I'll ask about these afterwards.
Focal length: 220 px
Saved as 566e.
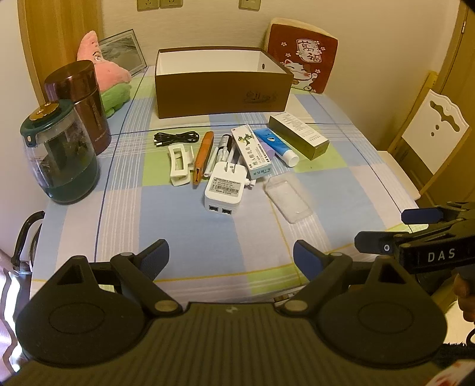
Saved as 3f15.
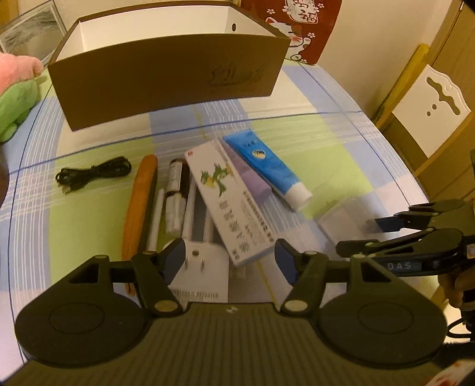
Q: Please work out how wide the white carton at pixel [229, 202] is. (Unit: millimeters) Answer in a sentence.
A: The span of the white carton at pixel [229, 202] from edge to edge is 39 mm.
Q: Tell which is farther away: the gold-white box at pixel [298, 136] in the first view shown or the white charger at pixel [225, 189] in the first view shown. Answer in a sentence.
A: Of the pair the gold-white box at pixel [298, 136] in the first view shown and the white charger at pixel [225, 189] in the first view shown, the one farther out is the gold-white box.
